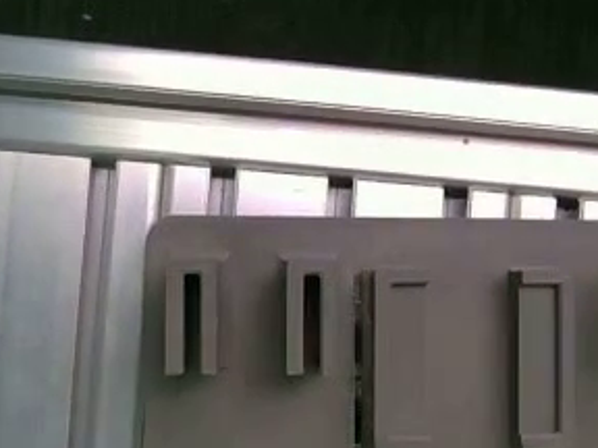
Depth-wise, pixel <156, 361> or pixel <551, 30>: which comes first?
pixel <156, 361>

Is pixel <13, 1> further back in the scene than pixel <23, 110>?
yes

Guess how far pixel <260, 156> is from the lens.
27.7 centimetres

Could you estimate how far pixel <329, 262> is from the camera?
25.6 centimetres

